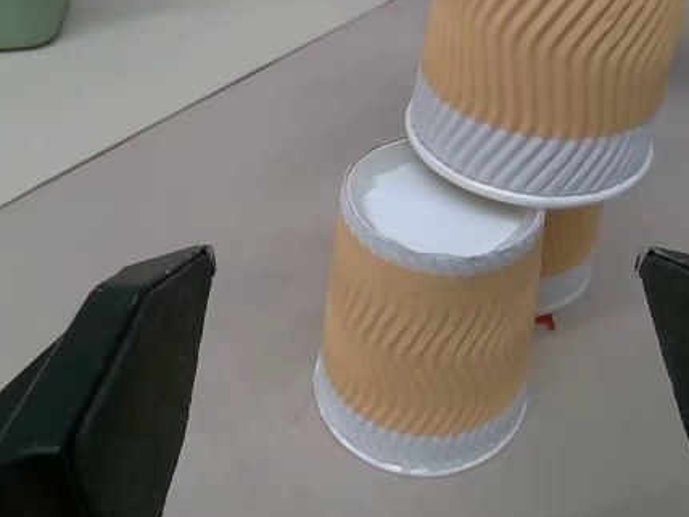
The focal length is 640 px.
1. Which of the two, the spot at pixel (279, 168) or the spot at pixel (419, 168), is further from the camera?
The spot at pixel (279, 168).
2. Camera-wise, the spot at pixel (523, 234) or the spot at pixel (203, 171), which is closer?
The spot at pixel (523, 234).
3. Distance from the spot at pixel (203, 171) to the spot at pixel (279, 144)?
42 mm.
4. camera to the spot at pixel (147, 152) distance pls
315 mm.
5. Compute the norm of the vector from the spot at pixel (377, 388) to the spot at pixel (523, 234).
60 mm.
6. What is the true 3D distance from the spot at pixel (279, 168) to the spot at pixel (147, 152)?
66 mm.
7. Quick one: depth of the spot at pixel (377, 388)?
182 mm.
